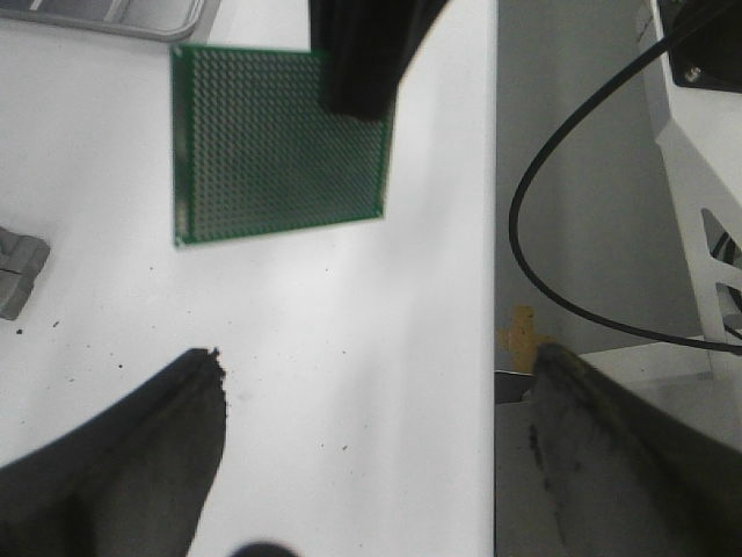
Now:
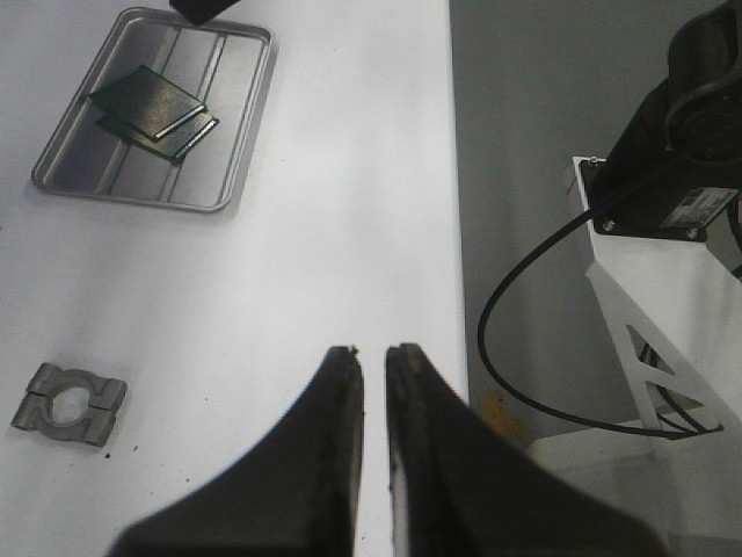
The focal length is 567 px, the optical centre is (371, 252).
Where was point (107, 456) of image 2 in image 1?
[19, 332]
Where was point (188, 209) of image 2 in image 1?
[144, 35]
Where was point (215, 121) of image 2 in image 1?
out of view
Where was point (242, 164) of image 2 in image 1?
out of view
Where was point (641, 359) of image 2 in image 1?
[714, 254]
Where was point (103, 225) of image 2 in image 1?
[34, 52]
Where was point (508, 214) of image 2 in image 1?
[550, 116]
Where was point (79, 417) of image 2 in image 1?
out of view
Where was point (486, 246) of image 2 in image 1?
[523, 151]
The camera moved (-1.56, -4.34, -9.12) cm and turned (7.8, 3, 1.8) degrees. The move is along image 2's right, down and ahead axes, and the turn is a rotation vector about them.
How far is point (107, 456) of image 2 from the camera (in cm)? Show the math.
In image 1: (19, 332)
Lens distortion: small
Without the rotation = (19, 332) rotated by (-7.8, -3, -1.8) degrees = (-31, 430)
Shift in x = -31 − 107 = -138 px
Pixels from centre = -31 − 371 = -402 px
Depth = (focal length × move right − pixels from centre × move ahead) ÷ shift = (567 × (-1.56) − (-402) × (-9.12)) ÷ (-138) = (-884.52 − 3666.24) ÷ (-138) = -4550.76 ÷ (-138) = 33.0 cm
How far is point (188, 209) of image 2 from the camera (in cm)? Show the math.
In image 1: (144, 35)
Lens distortion: small
Without the rotation = (144, 35) rotated by (-7.8, -3, -1.8) degrees = (113, 123)
Shift in y = 123 − 209 = -86 px
Pixels from centre = 123 − 252 = -129 px
Depth = (focal length × move down − pixels from centre × move ahead) ÷ shift = (567 × (-4.34) − (-129) × (-9.12)) ÷ (-86) = (-2460.78 − 1176.48) ÷ (-86) = -3637.26 ÷ (-86) = 42.3 cm
